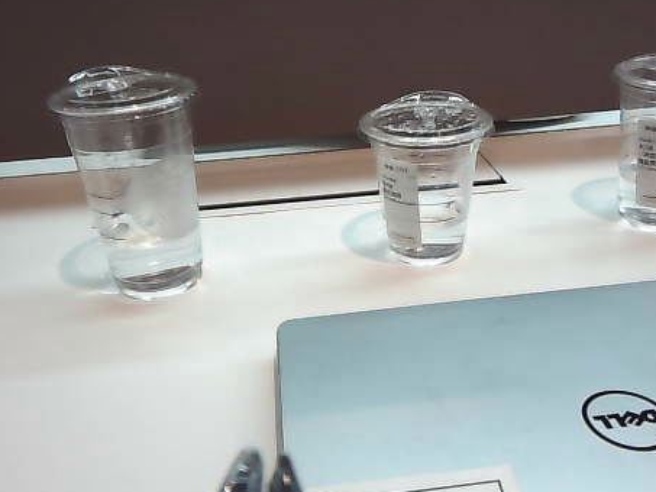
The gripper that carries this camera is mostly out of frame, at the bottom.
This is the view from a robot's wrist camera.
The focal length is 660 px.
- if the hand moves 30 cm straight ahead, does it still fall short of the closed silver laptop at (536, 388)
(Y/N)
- N
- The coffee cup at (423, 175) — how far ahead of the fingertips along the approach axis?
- about 35 cm
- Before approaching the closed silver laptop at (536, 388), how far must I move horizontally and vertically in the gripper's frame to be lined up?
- right: 11 cm, down: 16 cm
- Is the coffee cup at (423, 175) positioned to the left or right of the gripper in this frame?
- right
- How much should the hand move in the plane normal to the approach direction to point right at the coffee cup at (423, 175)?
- right: 7 cm, down: 12 cm
